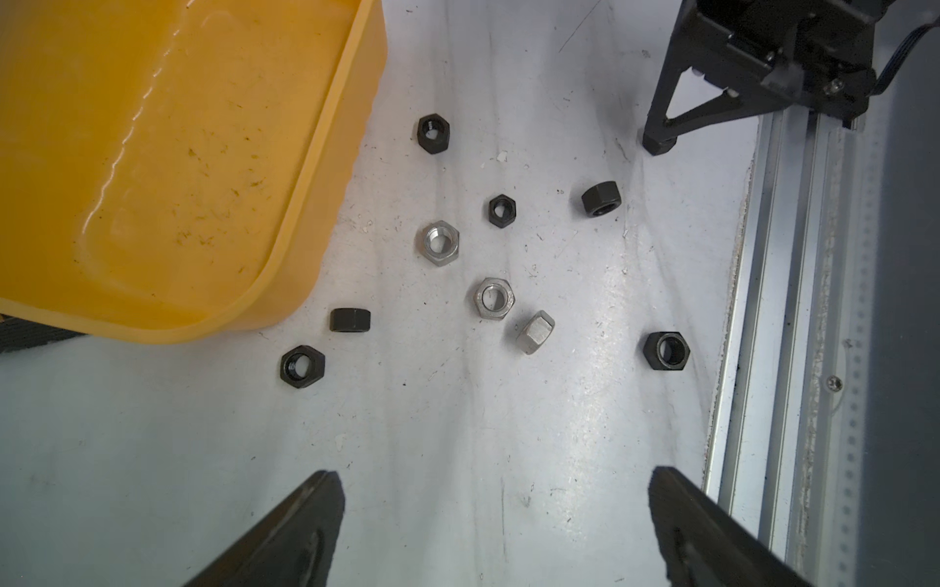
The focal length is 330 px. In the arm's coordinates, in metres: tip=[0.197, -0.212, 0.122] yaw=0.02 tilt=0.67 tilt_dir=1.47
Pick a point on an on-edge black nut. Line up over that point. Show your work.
On-edge black nut: at (600, 199)
Going straight down, the gripper lands at: (465, 418)
Gap right in the image ≈ 0.085 m
Gap up in the image ≈ 0.127 m
Image right, in the arm's axes = (cos(yaw), sin(yaw)) = (cos(0.02), sin(0.02)) = (1.000, 0.020)
Image up, in the arm's axes = (-sin(yaw), cos(yaw)) = (-0.020, 1.000)
Move = gap right × image right + gap up × image up = 0.085 × (1.000, 0.020) + 0.127 × (-0.020, 1.000) = (0.082, 0.129) m
Target = tip + move = (0.197, -0.212) + (0.082, 0.129) = (0.279, -0.083) m
Distance to move = √(0.082² + 0.129²) = 0.153 m
Lined up before moving (within 0.02 m)? 0.153 ≥ 0.02, so no
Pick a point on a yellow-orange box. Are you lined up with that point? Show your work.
Yellow-orange box: at (177, 152)
Going straight down, the gripper lands at: (465, 418)
Gap right in the image ≈ -0.181 m
Gap up in the image ≈ 0.152 m
Image right, in the arm's axes = (cos(yaw), sin(yaw)) = (cos(0.02), sin(0.02)) = (1.000, 0.020)
Image up, in the arm's axes = (-sin(yaw), cos(yaw)) = (-0.020, 1.000)
Move = gap right × image right + gap up × image up = -0.181 × (1.000, 0.020) + 0.152 × (-0.020, 1.000) = (-0.184, 0.148) m
Target = tip + move = (0.197, -0.212) + (-0.184, 0.148) = (0.013, -0.064) m
Distance to move = √((-0.184)² + 0.148²) = 0.236 m
Lined up (within 0.02 m)? 0.236 ≥ 0.02, so no
